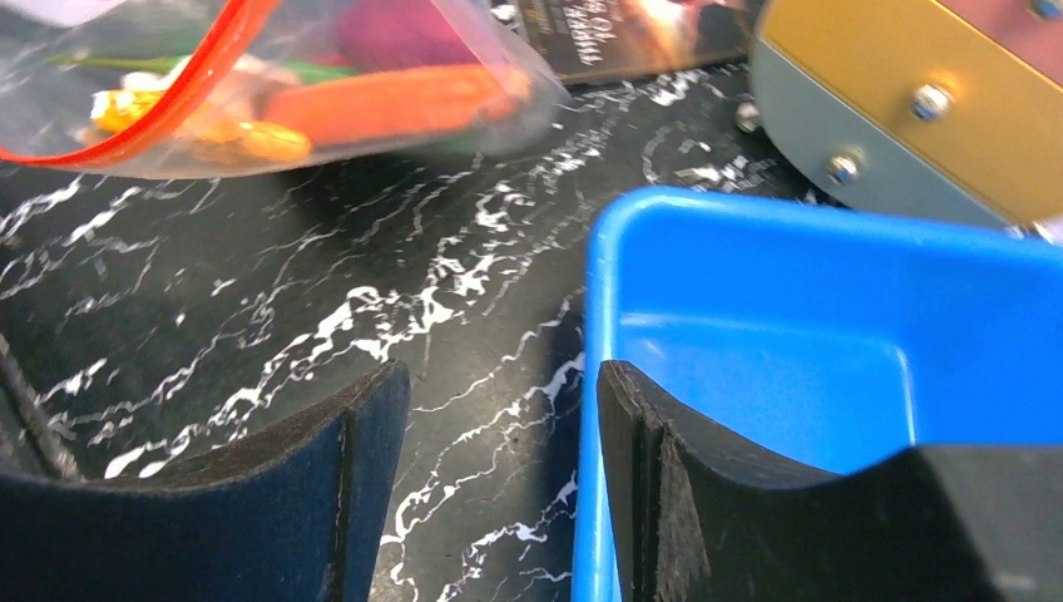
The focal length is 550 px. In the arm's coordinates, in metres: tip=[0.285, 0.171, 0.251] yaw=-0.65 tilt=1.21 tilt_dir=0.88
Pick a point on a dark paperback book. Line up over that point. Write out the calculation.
Dark paperback book: pixel (607, 40)
Going straight down, the gripper lands at: (480, 443)
Error right in the image ≈ 0.102 m
Error up in the image ≈ 0.334 m
Image right, in the arm's axes = (cos(yaw), sin(yaw)) = (cos(-0.65), sin(-0.65)) = (0.796, -0.605)
Image up, in the arm's axes = (-sin(yaw), cos(yaw)) = (0.605, 0.796)
Move = error right × image right + error up × image up = 0.102 × (0.796, -0.605) + 0.334 × (0.605, 0.796) = (0.283, 0.204) m
New position = tip + move = (0.285, 0.171) + (0.283, 0.204) = (0.568, 0.375) m
Distance to move = √(0.283² + 0.204²) = 0.349 m
Lined up before the move (within 0.02 m)? 0.349 ≥ 0.02, so no
